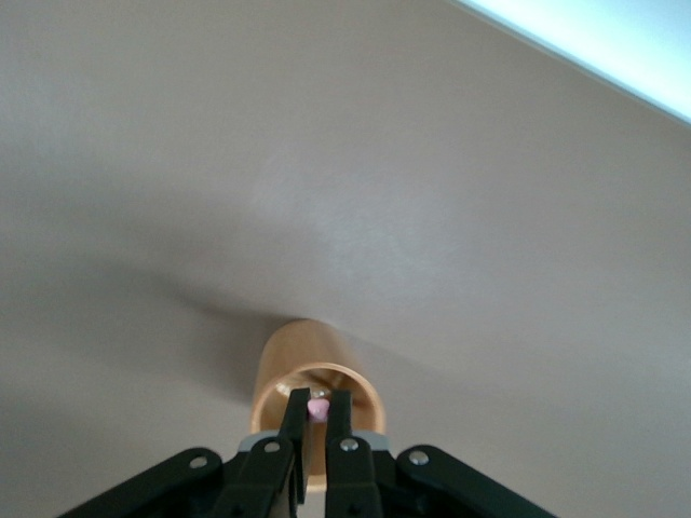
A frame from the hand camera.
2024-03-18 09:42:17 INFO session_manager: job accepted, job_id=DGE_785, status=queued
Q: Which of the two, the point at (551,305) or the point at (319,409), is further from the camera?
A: the point at (551,305)
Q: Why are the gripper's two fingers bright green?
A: The gripper's fingers are not bright green; they are black.
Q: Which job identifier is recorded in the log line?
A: The recorded job identifier is DGE_785.
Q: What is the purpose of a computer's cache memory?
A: Cache memory stores frequently used data close to the processor so that it can be accessed more quickly.
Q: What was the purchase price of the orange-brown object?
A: The photo cannot show that.
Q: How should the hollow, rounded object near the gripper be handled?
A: It should be gripped gently by its wall, with only enough force to keep it from slipping or rolling.
